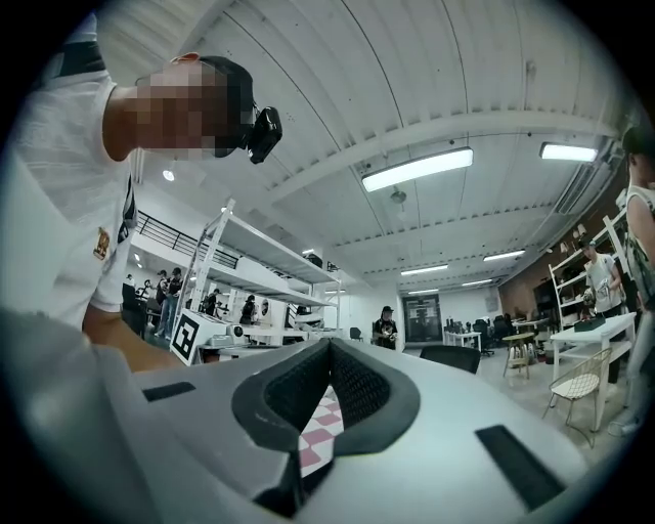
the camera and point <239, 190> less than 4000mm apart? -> yep
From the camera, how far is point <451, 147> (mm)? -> Roughly 1274mm.
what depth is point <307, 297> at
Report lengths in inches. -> Maybe 79.0in.
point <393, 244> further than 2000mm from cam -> yep
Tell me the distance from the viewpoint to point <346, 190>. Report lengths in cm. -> 215.6cm, roughly.
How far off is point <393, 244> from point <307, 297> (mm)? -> Roughly 2159mm in a straight line.
